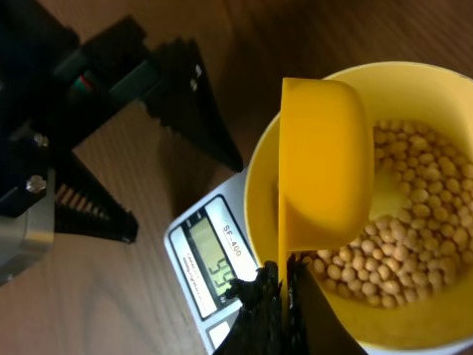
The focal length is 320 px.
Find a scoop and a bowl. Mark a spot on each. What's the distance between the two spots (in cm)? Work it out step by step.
Scoop: at (327, 147), depth ≈ 9.3 cm
Bowl: at (421, 93), depth ≈ 14.5 cm
Offset across the image ≈ 5.9 cm
Depth offset = 14.5 − 9.3 = 5.2 cm
Straight-line distance = √(offset across the image² + depth offset²) = √(5.9² + 5.2²) = 7.9 cm
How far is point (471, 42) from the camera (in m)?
0.217
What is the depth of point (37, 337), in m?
0.273
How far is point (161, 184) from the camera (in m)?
0.268
